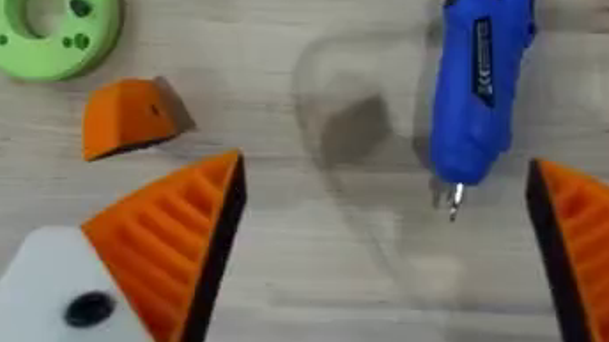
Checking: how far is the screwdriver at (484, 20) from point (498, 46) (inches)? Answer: approx. 0.7 in
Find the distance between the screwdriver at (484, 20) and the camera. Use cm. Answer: approx. 35.1 cm
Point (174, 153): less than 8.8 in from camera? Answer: no
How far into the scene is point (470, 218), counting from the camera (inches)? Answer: approx. 16.1 in
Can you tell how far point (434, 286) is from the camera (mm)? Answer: approx. 417 mm
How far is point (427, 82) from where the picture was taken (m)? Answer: approx. 0.401 m
